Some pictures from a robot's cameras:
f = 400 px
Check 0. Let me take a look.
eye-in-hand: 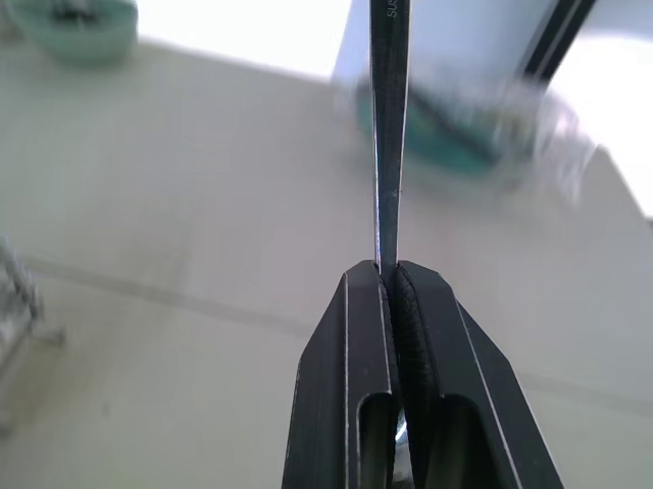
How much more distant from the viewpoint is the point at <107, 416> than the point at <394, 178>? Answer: by 14.3 cm
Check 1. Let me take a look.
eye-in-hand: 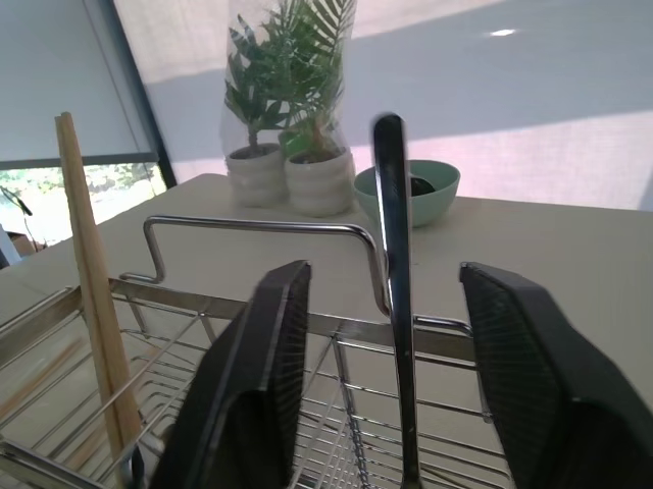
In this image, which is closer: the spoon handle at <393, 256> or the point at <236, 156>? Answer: The spoon handle at <393, 256> is nearer.
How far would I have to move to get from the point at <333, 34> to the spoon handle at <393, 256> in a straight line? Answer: Somewhere around 58.1 cm.
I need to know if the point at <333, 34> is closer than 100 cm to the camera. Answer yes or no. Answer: Yes.
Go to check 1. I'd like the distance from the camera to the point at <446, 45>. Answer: Looks like 67.8 cm.
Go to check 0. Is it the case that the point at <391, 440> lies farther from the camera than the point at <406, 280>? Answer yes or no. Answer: No.
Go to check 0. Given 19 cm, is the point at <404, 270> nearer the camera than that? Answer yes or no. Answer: Yes.
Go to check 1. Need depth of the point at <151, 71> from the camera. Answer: Somewhere near 98.8 cm.
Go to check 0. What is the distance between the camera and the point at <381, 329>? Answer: 6.8 cm from the camera.
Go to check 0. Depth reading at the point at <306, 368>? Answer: Maybe 6.6 cm.
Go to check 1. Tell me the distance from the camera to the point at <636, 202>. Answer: Looks like 66.2 cm.
